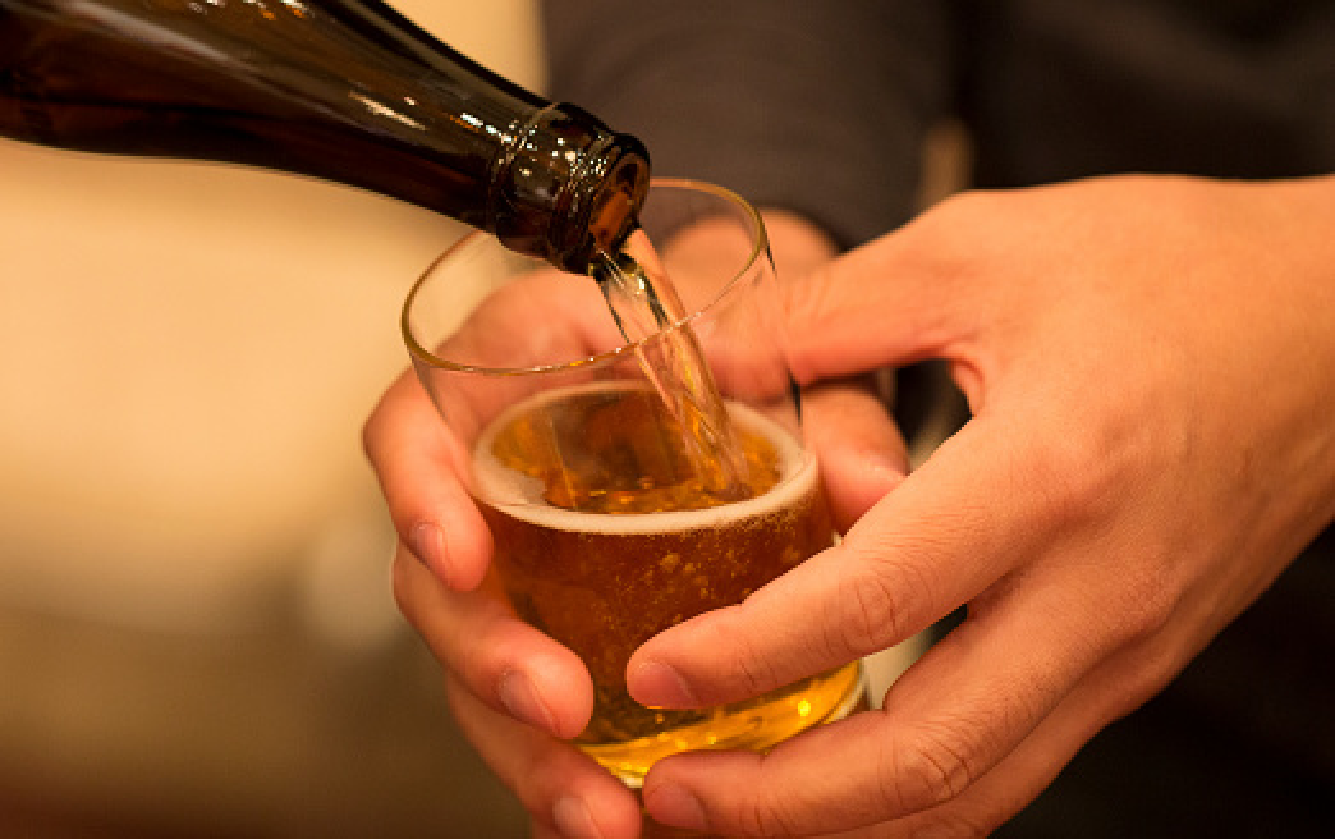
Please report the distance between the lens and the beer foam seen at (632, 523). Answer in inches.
13.8 inches, roughly.
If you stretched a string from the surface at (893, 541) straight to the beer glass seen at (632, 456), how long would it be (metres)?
About 0.047 metres apart.
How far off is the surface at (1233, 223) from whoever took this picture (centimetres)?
Somewhere near 39.5 centimetres.
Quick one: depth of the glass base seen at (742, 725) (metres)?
I'd say 0.374 metres.
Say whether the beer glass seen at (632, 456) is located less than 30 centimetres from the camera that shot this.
no
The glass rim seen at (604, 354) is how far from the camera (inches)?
The depth is 13.3 inches.
